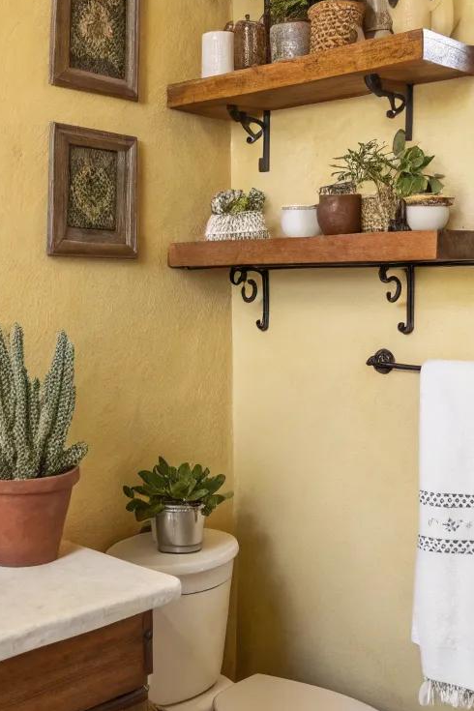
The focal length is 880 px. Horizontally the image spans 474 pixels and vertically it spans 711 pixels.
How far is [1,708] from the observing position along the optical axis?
1.19 m

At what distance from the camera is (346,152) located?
208 centimetres

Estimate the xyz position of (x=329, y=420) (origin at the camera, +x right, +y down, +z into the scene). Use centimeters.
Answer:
(22, 15, 214)

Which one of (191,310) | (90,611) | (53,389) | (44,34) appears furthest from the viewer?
(191,310)

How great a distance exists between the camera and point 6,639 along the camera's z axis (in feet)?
3.80

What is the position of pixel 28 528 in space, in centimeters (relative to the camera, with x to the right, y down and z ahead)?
(-34, 28, 142)

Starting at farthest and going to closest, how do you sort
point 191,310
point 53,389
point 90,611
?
point 191,310 → point 53,389 → point 90,611

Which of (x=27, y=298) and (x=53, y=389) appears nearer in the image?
(x=53, y=389)

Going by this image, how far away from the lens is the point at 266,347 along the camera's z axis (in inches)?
89.4

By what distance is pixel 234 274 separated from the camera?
2.29 m

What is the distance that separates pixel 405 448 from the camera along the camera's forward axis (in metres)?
2.00

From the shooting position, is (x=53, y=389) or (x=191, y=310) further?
(x=191, y=310)

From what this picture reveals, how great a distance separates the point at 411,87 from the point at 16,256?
93cm

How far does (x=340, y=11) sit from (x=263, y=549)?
1.32 meters

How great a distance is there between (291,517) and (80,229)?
893 mm

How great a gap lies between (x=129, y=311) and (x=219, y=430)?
1.49 feet

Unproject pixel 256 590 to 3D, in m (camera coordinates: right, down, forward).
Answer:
(0.05, 0.61, 2.32)

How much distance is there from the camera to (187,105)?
2097 millimetres

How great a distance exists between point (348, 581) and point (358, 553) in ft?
0.25

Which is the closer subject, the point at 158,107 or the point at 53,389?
the point at 53,389

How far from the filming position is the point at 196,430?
224cm

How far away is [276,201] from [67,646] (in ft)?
4.25

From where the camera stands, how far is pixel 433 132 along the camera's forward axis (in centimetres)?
191
